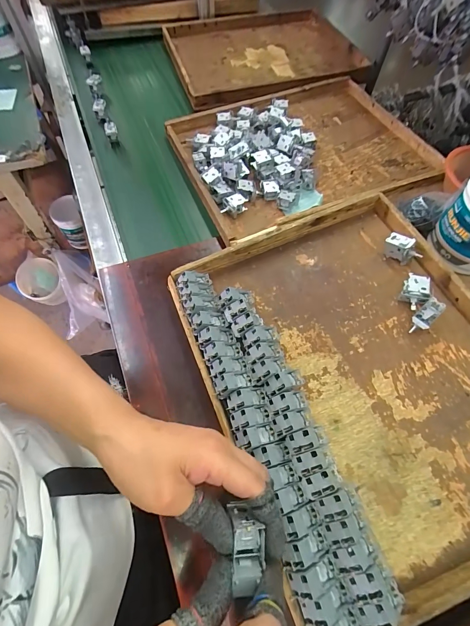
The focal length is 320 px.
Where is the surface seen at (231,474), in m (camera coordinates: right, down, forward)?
(-0.002, 0.118, 0.233)

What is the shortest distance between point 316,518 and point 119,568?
216 mm

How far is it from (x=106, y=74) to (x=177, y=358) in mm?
912

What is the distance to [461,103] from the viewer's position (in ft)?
3.09

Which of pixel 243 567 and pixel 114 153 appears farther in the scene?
pixel 114 153

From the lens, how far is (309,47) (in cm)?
82.6

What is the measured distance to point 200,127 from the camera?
0.72 m

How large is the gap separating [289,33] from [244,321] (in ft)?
2.73

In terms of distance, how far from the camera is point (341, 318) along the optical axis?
1.577ft

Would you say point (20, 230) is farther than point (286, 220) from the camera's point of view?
Yes

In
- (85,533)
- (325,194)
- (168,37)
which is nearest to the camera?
(85,533)

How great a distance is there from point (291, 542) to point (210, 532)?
15.0 cm

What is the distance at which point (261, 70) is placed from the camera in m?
0.79

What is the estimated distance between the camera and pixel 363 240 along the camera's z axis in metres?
0.53

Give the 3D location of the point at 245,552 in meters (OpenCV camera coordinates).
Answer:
(0.008, 0.179, 0.237)

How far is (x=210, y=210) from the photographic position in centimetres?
61.5

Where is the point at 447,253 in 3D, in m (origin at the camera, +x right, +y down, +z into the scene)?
(0.340, -0.096, 0.507)

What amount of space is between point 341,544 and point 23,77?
1165mm

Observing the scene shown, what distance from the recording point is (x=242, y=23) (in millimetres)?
786

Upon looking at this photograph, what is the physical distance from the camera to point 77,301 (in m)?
0.93

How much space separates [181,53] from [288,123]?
484 mm

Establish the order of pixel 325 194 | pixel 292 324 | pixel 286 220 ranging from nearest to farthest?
pixel 292 324 → pixel 286 220 → pixel 325 194
